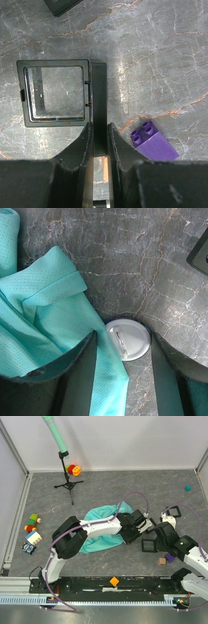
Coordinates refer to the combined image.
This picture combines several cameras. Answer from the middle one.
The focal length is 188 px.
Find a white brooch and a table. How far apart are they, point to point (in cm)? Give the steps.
White brooch: at (128, 339), depth ≈ 15.2 cm
Table: at (148, 260), depth ≈ 12.4 cm
Offset in the image plane ≈ 5.8 cm
Depth offset = 15.2 - 12.4 = 2.8 cm
Total distance = √(offset in the image plane² + depth offset²) = √(5.8² + 2.8²) = 6.4 cm
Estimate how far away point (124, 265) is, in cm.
12.6
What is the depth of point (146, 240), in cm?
11.8
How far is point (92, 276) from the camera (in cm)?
13.0
